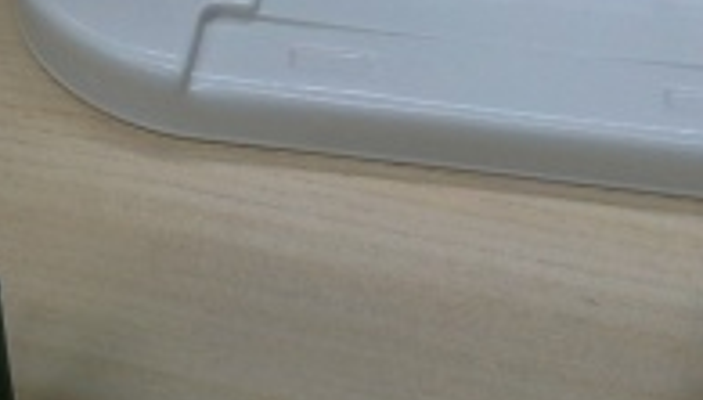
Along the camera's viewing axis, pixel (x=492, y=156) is 11cm out.
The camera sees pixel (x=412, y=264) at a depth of 11cm.
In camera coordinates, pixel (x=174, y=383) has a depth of 10cm.
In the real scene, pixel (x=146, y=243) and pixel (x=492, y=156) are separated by 5cm, point to point.
